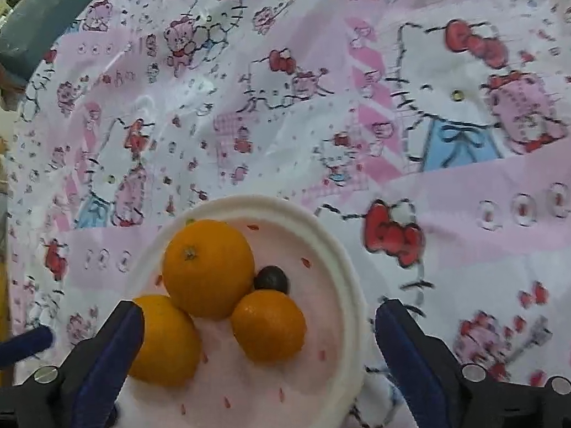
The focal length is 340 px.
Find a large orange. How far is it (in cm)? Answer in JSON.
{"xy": [207, 260], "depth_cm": 19.8}
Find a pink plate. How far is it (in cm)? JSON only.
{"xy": [244, 423], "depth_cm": 18.7}
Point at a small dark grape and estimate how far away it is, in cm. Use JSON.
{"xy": [271, 277], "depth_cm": 21.2}
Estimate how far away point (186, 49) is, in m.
0.350
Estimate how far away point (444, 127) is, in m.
0.187
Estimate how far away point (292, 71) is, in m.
0.267
